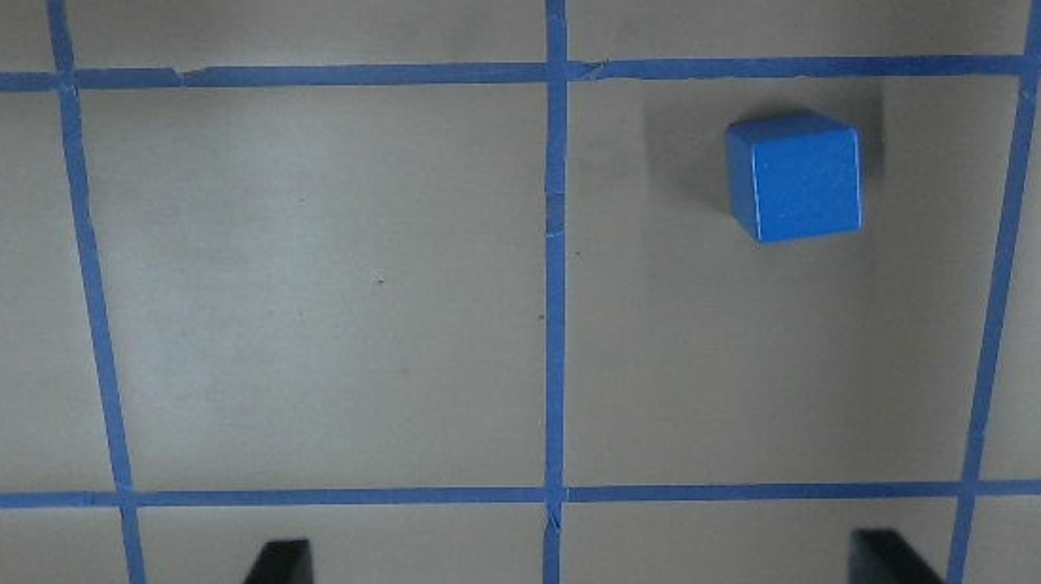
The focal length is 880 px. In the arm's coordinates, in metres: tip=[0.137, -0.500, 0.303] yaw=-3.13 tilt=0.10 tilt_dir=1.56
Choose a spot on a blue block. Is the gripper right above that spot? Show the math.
Blue block: pixel (795, 165)
Where the gripper would land: (535, 225)
Gap right in the picture ≈ 0.117 m
Gap up in the picture ≈ 0.036 m
Picture right, in the arm's axes = (cos(yaw), sin(yaw)) = (cos(-3.13), sin(-3.13)) = (-1.000, -0.012)
Picture up, in the arm's axes = (-sin(yaw), cos(yaw)) = (0.012, -1.000)
Move = gap right × picture right + gap up × picture up = 0.117 × (-1.000, -0.012) + 0.036 × (0.012, -1.000) = (-0.117, -0.037) m
Target = tip + move = (0.137, -0.500) + (-0.117, -0.037) = (0.020, -0.537) m
Length of the move = √((-0.117)² + (-0.037)²) = 0.123 m
Lined up (within 0.02 m)? 0.123 ≥ 0.02, so no
